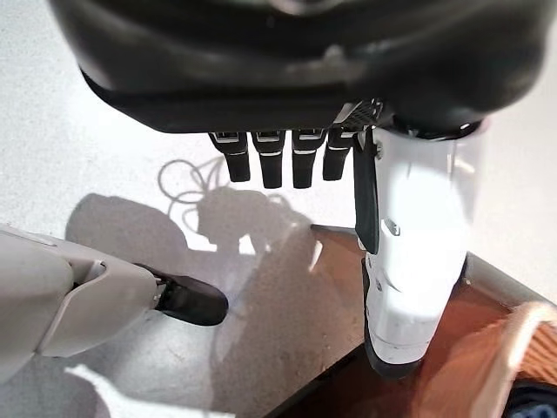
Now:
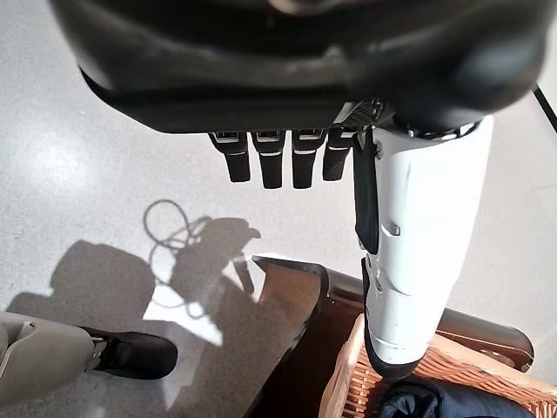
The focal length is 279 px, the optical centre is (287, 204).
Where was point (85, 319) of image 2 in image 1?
[145, 254]
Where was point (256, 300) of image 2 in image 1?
[310, 269]
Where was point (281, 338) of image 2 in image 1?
[330, 313]
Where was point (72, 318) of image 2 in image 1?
[133, 251]
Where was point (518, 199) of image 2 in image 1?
out of view
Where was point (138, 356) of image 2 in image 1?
[193, 301]
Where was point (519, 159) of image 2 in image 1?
out of view
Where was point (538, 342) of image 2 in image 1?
out of view
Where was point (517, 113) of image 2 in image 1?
out of view
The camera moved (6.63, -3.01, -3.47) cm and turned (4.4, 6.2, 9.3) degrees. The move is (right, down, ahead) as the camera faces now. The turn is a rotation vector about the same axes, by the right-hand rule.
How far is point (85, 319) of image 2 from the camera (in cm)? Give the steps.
Match in image 1: (145, 254)
Lens distortion: small
With the camera's turn undone = (145, 254) rotated by (-4.4, -6.2, -9.3) degrees = (114, 307)
Shift in x = 114 − 85 = 29 px
Pixels from centre = 114 − 287 = -173 px
Depth = (focal length × move right − pixels from centre × move ahead) ÷ shift = (279 × 6.63 − (-173) × (-3.47)) ÷ 29 = (1849.77 − 600.31) ÷ 29 = 1249.46 ÷ 29 = 43.1 cm
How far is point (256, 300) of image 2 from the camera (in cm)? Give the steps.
Match in image 1: (310, 269)
Lens distortion: small
With the camera's turn undone = (310, 269) rotated by (-4.4, -6.2, -9.3) degrees = (292, 289)
Shift in x = 292 − 256 = 36 px
Pixels from centre = 292 − 287 = 5 px
Depth = (focal length × move right − pixels from centre × move ahead) ÷ shift = (279 × 6.63 − 5 × (-3.47)) ÷ 36 = (1849.77 − (-17.35)) ÷ 36 = 1867.12 ÷ 36 = 51.9 cm
